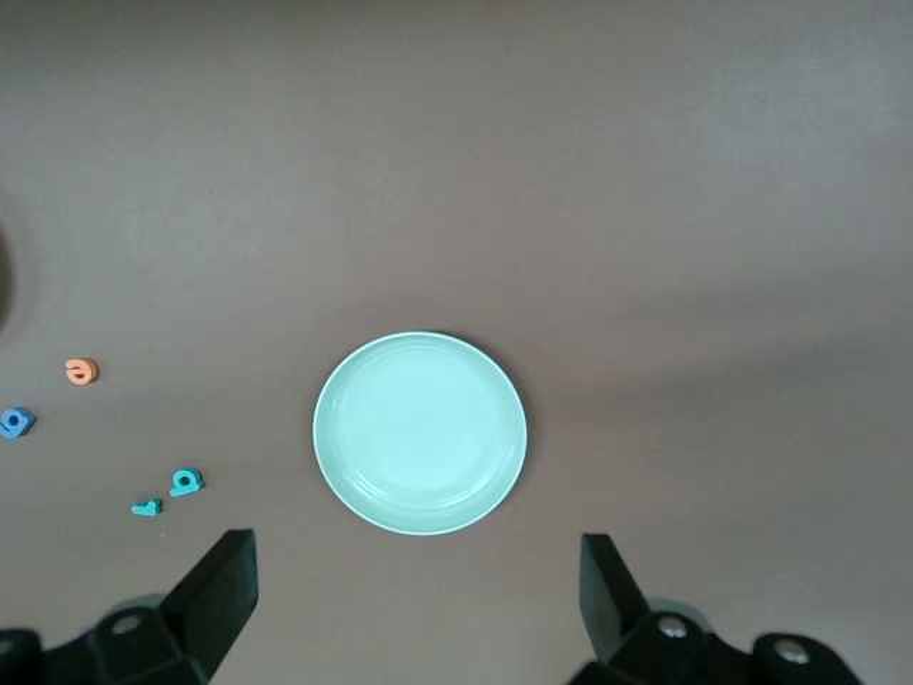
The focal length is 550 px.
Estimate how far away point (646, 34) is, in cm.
45.8
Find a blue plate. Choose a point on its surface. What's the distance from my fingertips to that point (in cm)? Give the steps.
Where the fingertips would meet: pixel (423, 545), depth ≈ 16.4 cm
Blue plate: pixel (420, 421), depth ≈ 53.1 cm
Ahead = object depth - fingertip depth = 53.1 - 16.4 = 36.7 cm
Right of the fingertips ≈ -2.7 cm
Down from the fingertips ≈ 1.4 cm
Total distance = sqrt(ahead^2 + right^2 + down^2) = sqrt(36.7^2 + (-2.7)^2 + 1.4^2) = 36.8 cm
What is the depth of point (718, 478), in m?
0.53
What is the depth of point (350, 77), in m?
0.47
